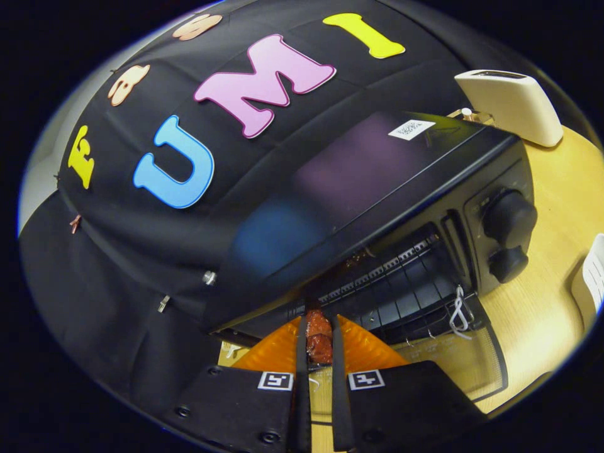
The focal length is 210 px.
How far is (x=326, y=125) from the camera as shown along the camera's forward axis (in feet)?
1.668

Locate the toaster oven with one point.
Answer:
(387, 207)

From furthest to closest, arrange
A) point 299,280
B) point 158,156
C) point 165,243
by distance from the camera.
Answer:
point 165,243 > point 158,156 > point 299,280

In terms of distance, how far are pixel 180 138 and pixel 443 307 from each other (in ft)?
2.526

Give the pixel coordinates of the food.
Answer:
[319, 338]

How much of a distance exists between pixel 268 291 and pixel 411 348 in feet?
0.618

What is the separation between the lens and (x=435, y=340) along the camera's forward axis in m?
0.158

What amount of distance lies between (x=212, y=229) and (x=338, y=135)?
543 mm

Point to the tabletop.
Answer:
(543, 302)

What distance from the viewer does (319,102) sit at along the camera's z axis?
1.537ft

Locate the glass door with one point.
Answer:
[462,361]

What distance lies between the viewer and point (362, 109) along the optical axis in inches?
18.67

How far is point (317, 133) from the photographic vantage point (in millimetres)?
522

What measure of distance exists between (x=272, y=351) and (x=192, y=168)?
65.9cm

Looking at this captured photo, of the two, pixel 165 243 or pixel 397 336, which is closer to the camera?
pixel 397 336

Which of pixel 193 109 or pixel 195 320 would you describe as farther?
pixel 195 320

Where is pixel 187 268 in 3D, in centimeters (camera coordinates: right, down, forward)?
(-48.3, 19.7, 75.5)

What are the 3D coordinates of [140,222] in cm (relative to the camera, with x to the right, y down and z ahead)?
(-65.6, -2.8, 64.5)

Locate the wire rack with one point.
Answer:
(404,290)

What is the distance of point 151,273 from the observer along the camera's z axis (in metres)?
0.728

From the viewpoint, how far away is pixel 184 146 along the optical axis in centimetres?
53.0

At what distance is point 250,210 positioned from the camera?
660mm
